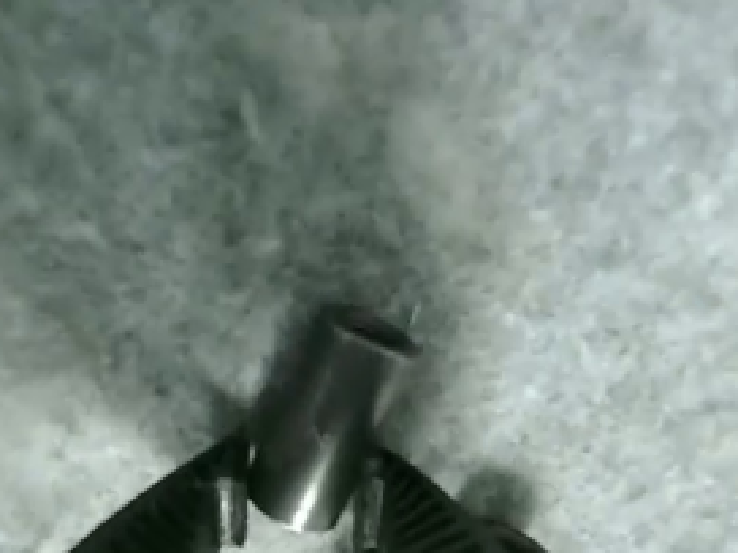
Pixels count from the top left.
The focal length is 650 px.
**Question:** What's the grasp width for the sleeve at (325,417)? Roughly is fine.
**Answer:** 0.02 metres

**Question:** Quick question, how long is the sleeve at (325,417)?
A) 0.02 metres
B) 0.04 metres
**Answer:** B

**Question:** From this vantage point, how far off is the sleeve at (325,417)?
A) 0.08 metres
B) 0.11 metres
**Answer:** B

